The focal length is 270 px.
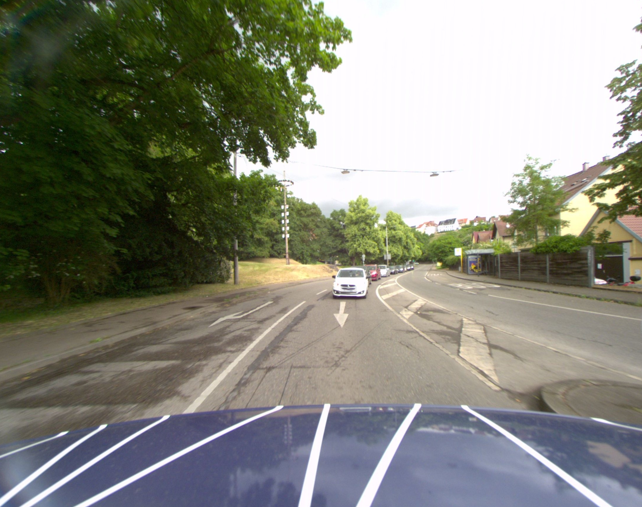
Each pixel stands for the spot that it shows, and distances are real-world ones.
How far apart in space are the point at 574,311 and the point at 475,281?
13798 millimetres

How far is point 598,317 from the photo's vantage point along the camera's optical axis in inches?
303

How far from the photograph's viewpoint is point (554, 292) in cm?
1234

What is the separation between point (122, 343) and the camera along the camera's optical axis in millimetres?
6062

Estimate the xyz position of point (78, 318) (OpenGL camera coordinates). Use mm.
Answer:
(-7912, -2141, -8845)

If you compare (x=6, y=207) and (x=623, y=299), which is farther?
(x=623, y=299)

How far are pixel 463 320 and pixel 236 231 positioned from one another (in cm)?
1052

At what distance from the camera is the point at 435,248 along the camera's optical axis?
56.4 meters

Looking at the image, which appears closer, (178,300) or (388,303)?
(388,303)

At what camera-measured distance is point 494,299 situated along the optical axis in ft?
39.9

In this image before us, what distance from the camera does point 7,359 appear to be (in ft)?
16.7

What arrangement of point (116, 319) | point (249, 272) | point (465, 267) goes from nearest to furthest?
point (116, 319)
point (249, 272)
point (465, 267)

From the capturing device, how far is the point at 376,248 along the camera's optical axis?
51.2 m

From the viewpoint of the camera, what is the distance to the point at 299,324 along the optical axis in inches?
306

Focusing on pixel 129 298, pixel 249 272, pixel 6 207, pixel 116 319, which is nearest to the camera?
pixel 6 207

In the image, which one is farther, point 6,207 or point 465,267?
point 465,267

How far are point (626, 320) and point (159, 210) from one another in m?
19.2

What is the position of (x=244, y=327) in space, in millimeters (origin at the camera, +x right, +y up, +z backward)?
(-2165, -2110, -7561)

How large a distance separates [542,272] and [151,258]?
22135mm

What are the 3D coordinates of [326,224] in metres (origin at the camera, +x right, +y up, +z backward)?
(1.63, 7.52, -72.03)

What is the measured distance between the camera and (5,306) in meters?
11.5

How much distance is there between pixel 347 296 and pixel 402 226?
59593 millimetres

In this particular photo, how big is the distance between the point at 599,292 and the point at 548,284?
13.1 ft
